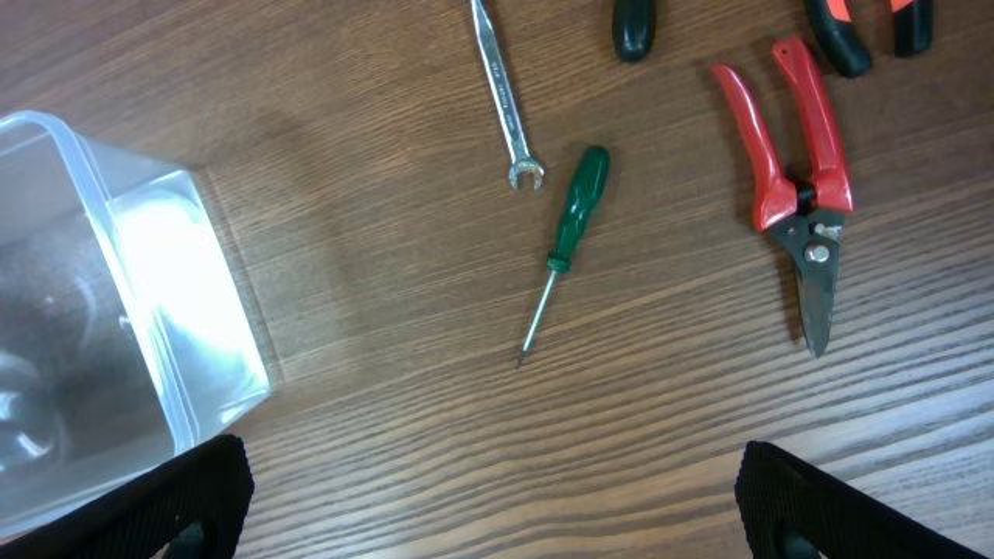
**Question:** Which would be closer to the fingertips, the wrench or the container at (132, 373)? Reply in plain English.
**Answer:** Weighing the wrench against the container, the one closer to the hand is the wrench.

**Question:** Determine whether the screwdriver at (587, 184) is within 0.1 m of the end-effector fingertips.
**Answer:** Nope.

